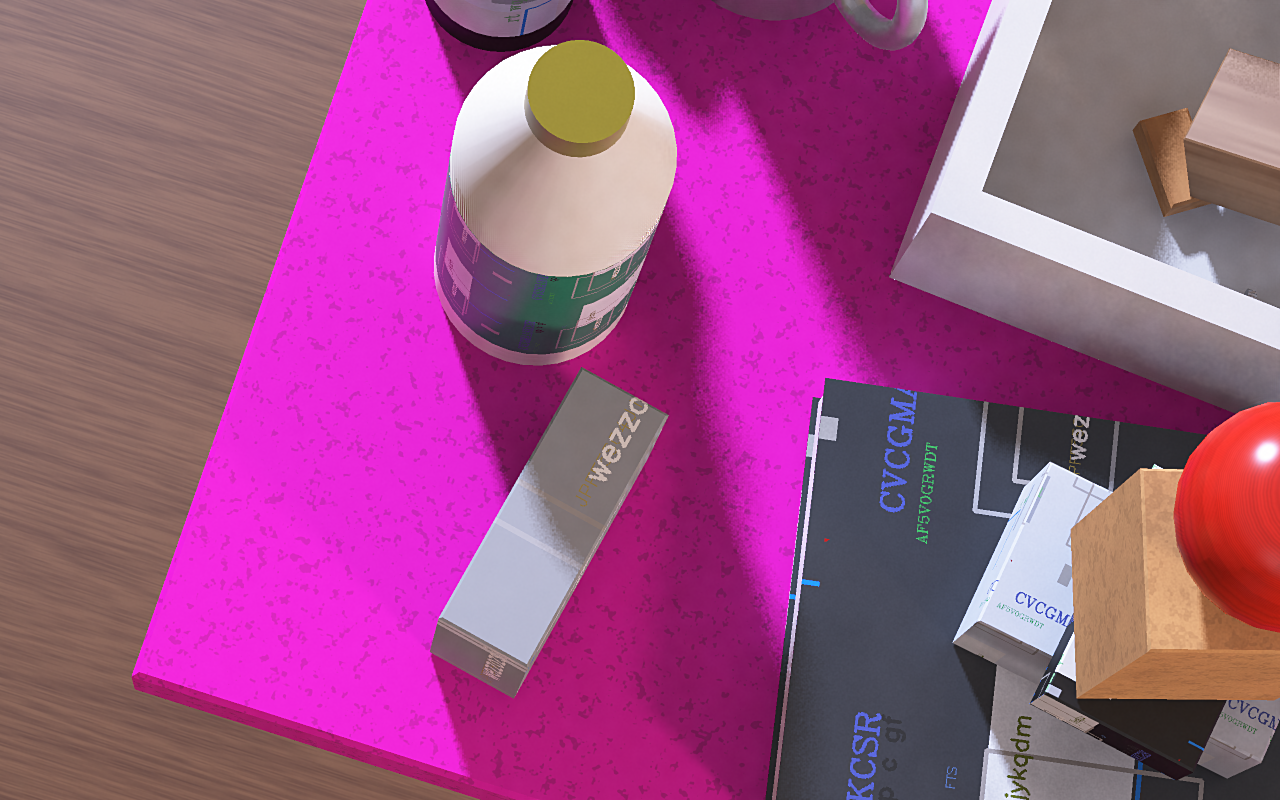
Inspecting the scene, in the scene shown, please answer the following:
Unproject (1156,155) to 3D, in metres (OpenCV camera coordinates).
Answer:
(0.172, -0.081, 1.126)

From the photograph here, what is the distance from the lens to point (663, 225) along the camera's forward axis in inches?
44.03

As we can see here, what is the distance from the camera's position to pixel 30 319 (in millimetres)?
1749

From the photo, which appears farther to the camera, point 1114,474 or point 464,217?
point 1114,474

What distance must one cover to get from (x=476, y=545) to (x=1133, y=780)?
0.221m

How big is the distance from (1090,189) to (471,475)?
23.0 cm

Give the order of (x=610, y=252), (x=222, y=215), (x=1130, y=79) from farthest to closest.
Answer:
(x=222, y=215) > (x=1130, y=79) > (x=610, y=252)

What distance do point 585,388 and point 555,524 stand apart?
0.044 m

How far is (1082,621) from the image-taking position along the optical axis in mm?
998

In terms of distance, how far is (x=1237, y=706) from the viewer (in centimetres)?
103.1

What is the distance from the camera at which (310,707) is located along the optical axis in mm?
1069

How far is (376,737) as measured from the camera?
1.069m

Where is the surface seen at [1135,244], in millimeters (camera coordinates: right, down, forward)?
(165, -52, 1131)

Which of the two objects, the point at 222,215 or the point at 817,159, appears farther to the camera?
the point at 222,215

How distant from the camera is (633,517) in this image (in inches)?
43.08

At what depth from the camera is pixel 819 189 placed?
1.127 m

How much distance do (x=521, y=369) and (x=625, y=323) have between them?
3.8 cm
